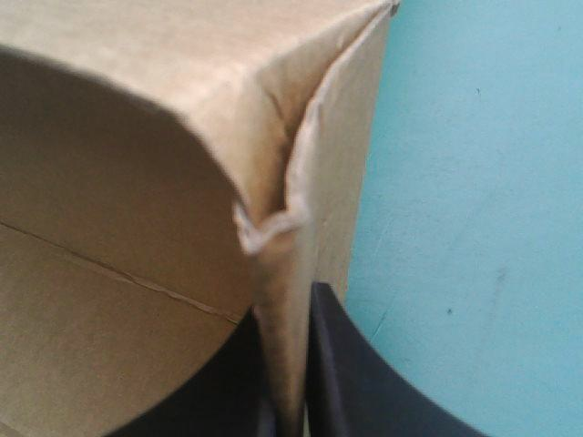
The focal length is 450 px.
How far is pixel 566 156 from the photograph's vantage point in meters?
0.285

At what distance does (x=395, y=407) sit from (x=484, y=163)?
25.9 centimetres

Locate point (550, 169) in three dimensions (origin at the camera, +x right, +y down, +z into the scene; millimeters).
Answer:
(162, -17, 283)

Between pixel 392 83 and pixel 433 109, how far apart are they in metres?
0.041

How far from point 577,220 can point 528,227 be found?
0.087 feet

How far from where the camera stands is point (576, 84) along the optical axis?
0.311 meters

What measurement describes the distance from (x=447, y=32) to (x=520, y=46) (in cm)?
5.6

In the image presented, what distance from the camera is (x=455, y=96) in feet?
1.074

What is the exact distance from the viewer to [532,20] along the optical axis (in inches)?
13.84

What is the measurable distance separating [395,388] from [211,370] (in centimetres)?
3.1

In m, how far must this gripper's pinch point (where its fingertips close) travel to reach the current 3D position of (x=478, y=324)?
0.165

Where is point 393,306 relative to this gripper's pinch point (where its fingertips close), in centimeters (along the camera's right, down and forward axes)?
(5.8, 3.1, 13.9)

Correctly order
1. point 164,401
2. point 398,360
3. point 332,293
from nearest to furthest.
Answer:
1. point 164,401
2. point 332,293
3. point 398,360

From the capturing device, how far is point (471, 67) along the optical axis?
33.8 centimetres

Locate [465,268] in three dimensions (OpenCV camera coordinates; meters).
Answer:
(0.102, 0.041, 0.263)

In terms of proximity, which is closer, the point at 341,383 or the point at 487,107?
the point at 341,383

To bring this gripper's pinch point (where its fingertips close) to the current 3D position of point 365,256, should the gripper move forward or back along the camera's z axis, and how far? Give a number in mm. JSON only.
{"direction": "forward", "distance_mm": 157}

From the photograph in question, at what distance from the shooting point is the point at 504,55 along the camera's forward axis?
13.29 inches

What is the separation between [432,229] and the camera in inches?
11.00

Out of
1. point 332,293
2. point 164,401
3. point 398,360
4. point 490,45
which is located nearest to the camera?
point 164,401

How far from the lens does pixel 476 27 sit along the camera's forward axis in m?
0.359

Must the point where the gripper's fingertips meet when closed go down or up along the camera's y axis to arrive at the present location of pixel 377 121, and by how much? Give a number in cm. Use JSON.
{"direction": "up", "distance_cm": 8.8}

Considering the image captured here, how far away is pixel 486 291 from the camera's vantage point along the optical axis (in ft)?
0.836

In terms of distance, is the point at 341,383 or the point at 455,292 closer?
the point at 341,383

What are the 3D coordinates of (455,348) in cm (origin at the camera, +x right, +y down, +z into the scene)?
(8.8, 8.1, 24.4)

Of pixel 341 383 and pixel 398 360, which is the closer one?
pixel 341 383

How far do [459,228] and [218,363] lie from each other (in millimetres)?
228
